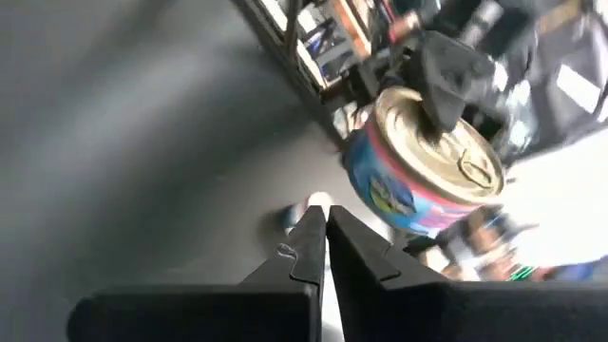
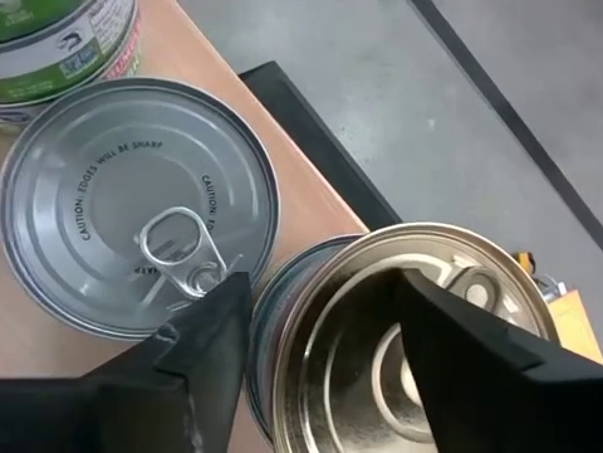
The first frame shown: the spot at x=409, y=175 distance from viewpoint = 0.153 metres
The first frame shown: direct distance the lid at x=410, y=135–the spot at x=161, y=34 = 0.330 metres
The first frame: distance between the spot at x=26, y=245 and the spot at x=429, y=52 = 0.296 metres
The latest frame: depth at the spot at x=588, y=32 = 1.560 metres
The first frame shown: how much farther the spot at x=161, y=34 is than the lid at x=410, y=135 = 0.191 metres
